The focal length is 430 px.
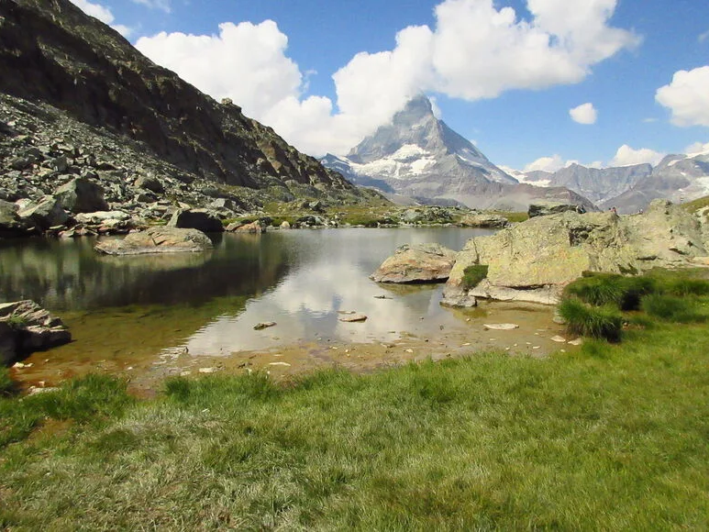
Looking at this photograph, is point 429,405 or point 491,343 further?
point 491,343

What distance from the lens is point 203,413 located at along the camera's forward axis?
8786 mm

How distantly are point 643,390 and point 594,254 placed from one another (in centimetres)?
1653

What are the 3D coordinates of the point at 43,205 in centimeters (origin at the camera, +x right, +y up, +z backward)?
(-4661, 899, -6593)

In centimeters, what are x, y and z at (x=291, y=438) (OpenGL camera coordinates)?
(-110, -303, -762)

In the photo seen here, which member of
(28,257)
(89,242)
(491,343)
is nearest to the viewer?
(491,343)

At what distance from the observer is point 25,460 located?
7.08 metres

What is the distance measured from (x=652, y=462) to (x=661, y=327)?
414 inches

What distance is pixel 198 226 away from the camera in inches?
3072

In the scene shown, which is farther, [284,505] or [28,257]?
[28,257]

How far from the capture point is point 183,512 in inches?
223

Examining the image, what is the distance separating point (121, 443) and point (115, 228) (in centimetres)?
7393

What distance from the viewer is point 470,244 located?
95.7ft

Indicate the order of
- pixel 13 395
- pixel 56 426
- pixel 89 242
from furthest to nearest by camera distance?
1. pixel 89 242
2. pixel 13 395
3. pixel 56 426

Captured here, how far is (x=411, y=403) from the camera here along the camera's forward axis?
940cm

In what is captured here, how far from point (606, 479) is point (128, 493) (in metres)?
6.58

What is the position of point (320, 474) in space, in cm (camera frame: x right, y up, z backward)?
(-50, -311, -648)

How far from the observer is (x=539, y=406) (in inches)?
349

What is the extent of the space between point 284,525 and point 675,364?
34.6 ft

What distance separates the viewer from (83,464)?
6739 millimetres

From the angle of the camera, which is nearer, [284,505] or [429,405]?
[284,505]

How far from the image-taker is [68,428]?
8.52 meters

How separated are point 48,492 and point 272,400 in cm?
470
